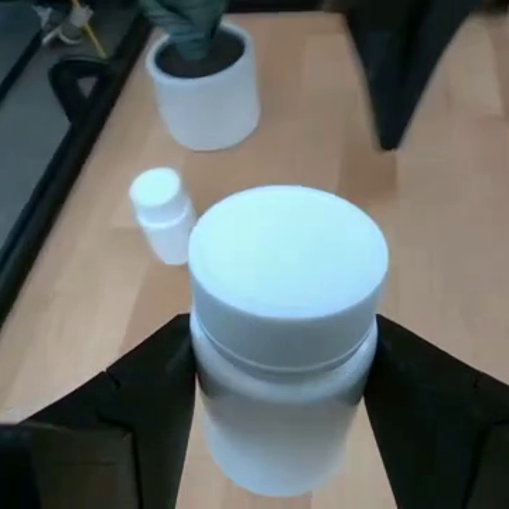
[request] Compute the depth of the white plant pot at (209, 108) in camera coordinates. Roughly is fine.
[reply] about 383 millimeters
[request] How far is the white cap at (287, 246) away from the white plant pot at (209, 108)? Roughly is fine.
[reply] about 328 millimeters
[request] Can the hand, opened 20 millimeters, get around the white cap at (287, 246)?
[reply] nope
